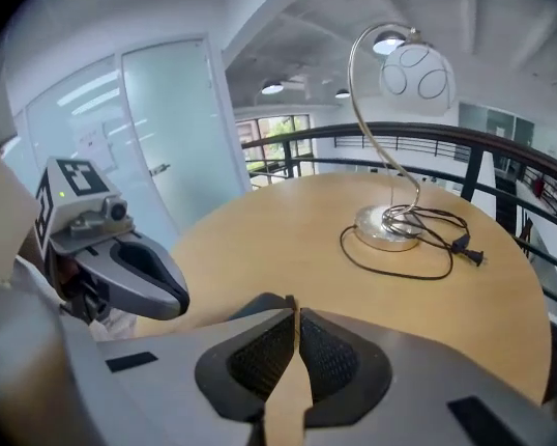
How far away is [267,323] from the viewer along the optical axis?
86 mm

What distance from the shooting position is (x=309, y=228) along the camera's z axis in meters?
0.378

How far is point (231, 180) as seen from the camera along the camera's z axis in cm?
186.7

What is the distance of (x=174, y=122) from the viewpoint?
4.412 ft

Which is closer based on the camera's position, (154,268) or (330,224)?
(154,268)

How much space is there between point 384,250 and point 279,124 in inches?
227.73

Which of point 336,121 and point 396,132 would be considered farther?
point 336,121

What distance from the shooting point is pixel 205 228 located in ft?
1.657

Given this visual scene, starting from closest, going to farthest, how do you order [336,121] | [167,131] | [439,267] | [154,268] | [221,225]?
[154,268] < [439,267] < [221,225] < [167,131] < [336,121]

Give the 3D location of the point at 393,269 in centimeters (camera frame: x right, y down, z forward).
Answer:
(19.6, 7.8, 21.9)

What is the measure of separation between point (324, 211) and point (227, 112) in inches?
70.86

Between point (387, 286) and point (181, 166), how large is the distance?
1.932m

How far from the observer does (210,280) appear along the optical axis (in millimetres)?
298

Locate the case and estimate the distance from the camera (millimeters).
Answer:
(258, 305), 175 millimeters

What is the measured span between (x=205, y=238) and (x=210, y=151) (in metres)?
1.559

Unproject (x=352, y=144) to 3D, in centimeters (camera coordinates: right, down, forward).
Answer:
(266.0, -293.2, 509.6)

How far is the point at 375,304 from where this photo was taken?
18.1cm

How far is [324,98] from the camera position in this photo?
4.311 metres
